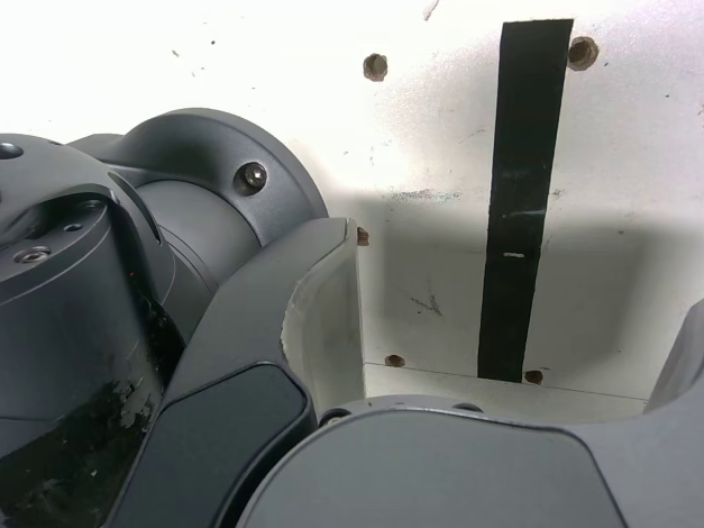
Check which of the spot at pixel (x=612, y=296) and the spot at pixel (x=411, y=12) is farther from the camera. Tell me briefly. It's the spot at pixel (x=612, y=296).
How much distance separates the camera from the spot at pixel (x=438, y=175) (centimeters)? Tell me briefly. The spot at pixel (x=438, y=175) sits about 16.3cm away.
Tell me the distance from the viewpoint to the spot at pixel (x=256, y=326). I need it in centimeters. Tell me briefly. Somewhere near 8.1cm.
